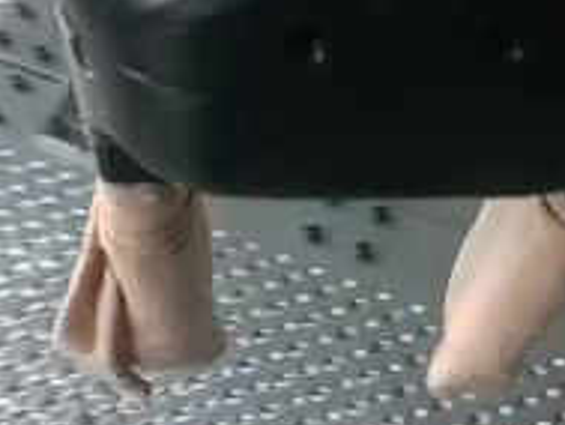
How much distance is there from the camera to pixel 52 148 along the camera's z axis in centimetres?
55.7

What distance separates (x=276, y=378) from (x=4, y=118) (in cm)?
24.4

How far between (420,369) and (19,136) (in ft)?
0.92

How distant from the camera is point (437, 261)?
0.52 metres

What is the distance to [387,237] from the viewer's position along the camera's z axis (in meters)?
0.53

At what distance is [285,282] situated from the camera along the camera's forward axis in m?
0.51

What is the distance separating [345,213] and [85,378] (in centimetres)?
17.8

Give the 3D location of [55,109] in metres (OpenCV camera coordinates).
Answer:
(-0.142, -0.064, 0.574)

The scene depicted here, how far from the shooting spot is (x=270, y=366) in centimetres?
47.5

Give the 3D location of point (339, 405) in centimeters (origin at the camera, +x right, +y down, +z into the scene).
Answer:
(2.9, 10.0, 46.3)

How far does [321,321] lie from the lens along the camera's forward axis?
49.3cm

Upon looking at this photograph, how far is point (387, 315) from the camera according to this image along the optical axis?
1.633 ft

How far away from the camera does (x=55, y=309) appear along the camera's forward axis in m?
0.49

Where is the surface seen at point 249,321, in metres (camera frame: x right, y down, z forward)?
(-0.018, 0.059, 0.491)

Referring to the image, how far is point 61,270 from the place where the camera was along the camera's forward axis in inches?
19.88
